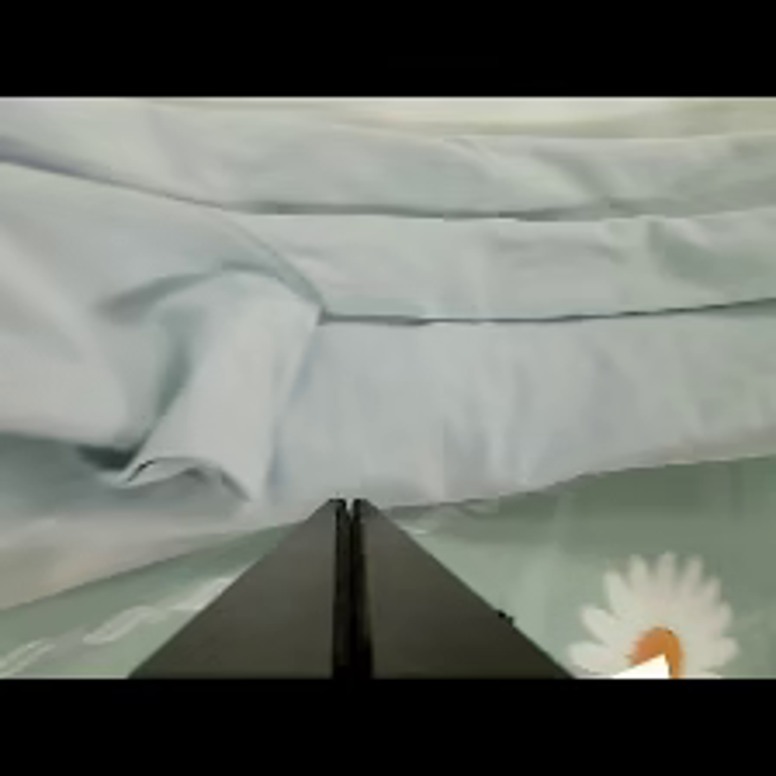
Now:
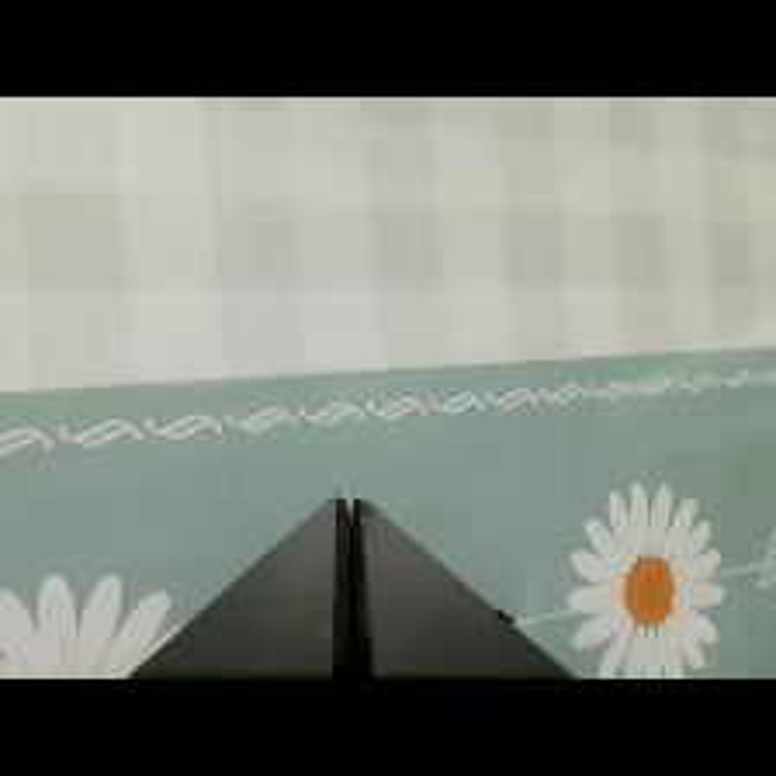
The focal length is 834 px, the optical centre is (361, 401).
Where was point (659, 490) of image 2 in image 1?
[662, 556]
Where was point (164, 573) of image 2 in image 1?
out of view
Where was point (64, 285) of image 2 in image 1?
out of view
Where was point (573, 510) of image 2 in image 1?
[571, 597]
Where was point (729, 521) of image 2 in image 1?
[736, 571]
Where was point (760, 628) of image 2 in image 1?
out of view
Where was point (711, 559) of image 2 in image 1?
[720, 615]
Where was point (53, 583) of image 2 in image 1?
out of view
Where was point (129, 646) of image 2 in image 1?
out of view
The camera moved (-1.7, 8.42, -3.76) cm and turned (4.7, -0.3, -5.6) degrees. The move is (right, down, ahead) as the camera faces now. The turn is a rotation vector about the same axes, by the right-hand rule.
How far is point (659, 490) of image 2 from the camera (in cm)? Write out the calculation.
In image 1: (662, 556)
Lens distortion: small
With the camera's turn undone = (662, 556) rotated by (-4.7, 0.3, 5.6) degrees = (653, 658)
Disparity in y = 658 - 490 = 168 px
Pixels from centre = 658 - 401 = 257 px
Depth = (focal length × move down - pixels from centre × move ahead) / disparity = (834 × 8.42 - 257 × (-3.76)) / 168 = (7022.28 - (-966.32)) / 168 = 7988.6 / 168 = 47.6 cm
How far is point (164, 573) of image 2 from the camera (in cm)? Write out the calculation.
In image 1: out of view, so can't triangulate
Estimated depth ≈ 34.4 cm
